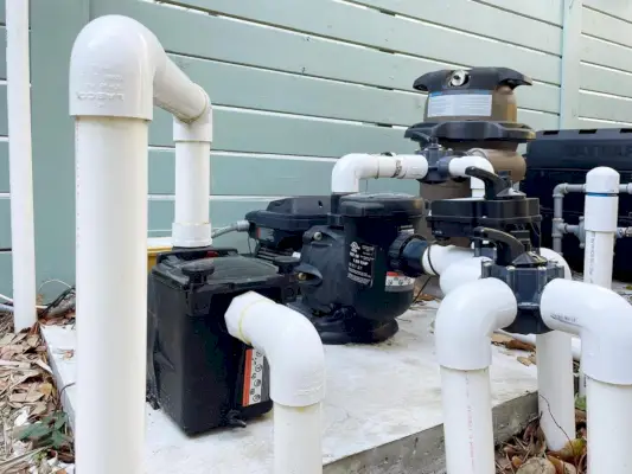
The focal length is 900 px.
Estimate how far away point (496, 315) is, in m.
1.275
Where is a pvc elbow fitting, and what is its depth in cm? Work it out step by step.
Pixel: (281, 347)
Edge pixels: (243, 294), (320, 401)
Size in pixels = sqrt((320 - 243)^2 + (401 - 294)^2) = 132 px
Physical size: about 18.0 cm
Depth = focal length * physical size / size in pixels = 900 * 18.0 / 132 = 122.7 cm
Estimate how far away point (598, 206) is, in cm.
163.2
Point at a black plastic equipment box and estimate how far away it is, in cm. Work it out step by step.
Pixel: (204, 338)
Edge pixels: (211, 468), (216, 250)
Size in pixels = sqrt((216 - 211)^2 + (468 - 250)^2) = 218 px
Physical size: about 34.8 cm
Depth = focal length * physical size / size in pixels = 900 * 34.8 / 218 = 143.7 cm
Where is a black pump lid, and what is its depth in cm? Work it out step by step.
Pixel: (214, 270)
Edge pixels: (152, 270), (278, 270)
Size in pixels = 278 - 152 = 126 px
Physical size: about 20.2 cm
Depth = focal length * physical size / size in pixels = 900 * 20.2 / 126 = 144.3 cm
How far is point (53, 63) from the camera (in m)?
2.041
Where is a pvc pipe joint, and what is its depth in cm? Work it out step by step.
Pixel: (127, 74)
Edge pixels: (72, 50), (205, 108)
Size in pixels = sqrt((205 - 72)^2 + (108 - 50)^2) = 145 px
Physical size: about 17.7 cm
Depth = focal length * physical size / size in pixels = 900 * 17.7 / 145 = 109.9 cm
